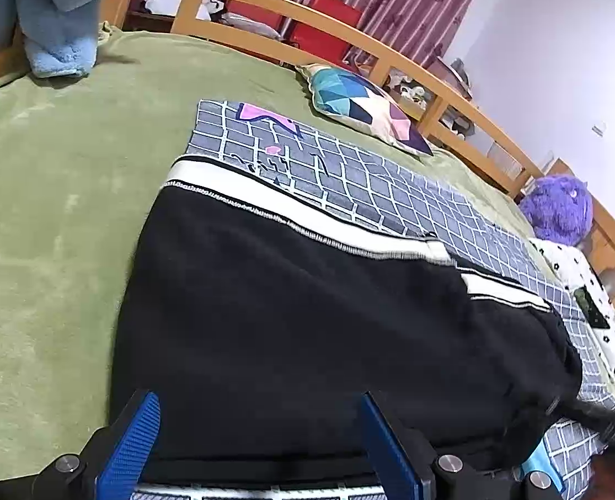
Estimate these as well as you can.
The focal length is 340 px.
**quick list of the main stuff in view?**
Black and white garment, checked cloth, green blanket, cushions, fluffy purple item, wooden rails, curtain

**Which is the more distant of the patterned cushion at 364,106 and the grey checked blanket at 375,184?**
patterned cushion

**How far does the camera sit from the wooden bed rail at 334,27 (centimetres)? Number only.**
91.9

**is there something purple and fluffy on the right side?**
Yes, near the wooden rail

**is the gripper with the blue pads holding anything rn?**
No, its blue-padded jaws are open with nothing gripped between them.

